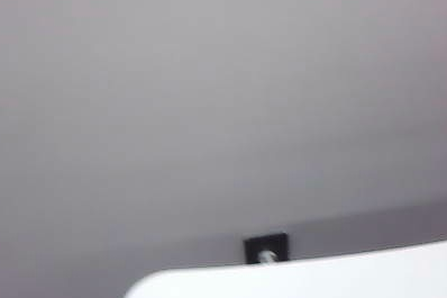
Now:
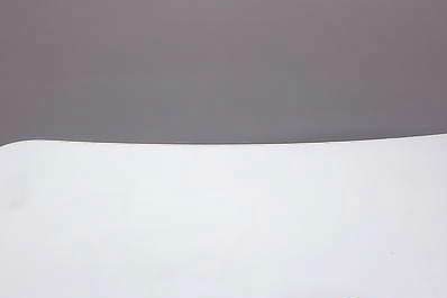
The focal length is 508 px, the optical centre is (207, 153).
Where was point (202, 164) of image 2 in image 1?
[314, 283]
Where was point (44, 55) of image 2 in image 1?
[159, 167]
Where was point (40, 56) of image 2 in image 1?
[157, 168]
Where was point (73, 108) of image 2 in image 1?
[188, 205]
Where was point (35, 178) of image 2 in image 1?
out of view
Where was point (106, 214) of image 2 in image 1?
out of view
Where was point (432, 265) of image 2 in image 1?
out of view
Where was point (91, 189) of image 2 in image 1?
out of view
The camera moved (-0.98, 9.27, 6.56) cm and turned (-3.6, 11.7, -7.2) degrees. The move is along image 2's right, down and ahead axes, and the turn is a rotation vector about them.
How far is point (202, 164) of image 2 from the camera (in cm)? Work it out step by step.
Match in image 1: (314, 283)
Lens distortion: small
Without the rotation = (314, 283) rotated by (3.6, -11.7, 7.2) degrees = (194, 253)
Parallax in y = 253 - 164 = 89 px
Pixels from centre = 253 - 153 = 100 px
Depth = (focal length * move down - pixels from centre * move ahead) / parallax = (508 * 9.27 - 100 * 6.56) / 89 = (4709.16 - 656) / 89 = 4053.16 / 89 = 45.5 cm
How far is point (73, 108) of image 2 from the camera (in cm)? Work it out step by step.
Match in image 1: (188, 205)
Lens distortion: small
Without the rotation = (188, 205) rotated by (3.6, -11.7, 7.2) degrees = (78, 164)
Parallax in y = 164 - 108 = 56 px
Pixels from centre = 164 - 153 = 11 px
Depth = (focal length * move down - pixels from centre * move ahead) / parallax = (508 * 9.27 - 11 * 6.56) / 56 = (4709.16 - 72.16) / 56 = 4637 / 56 = 82.8 cm
